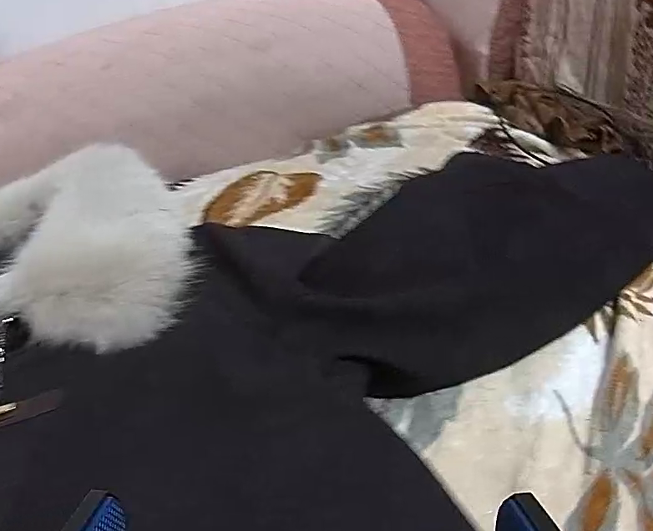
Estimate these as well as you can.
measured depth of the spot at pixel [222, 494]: 0.213 metres
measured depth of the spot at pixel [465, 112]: 0.679 metres
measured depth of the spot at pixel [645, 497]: 0.202 metres
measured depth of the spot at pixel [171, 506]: 0.212 metres
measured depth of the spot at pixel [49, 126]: 0.591 metres
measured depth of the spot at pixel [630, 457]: 0.223 metres
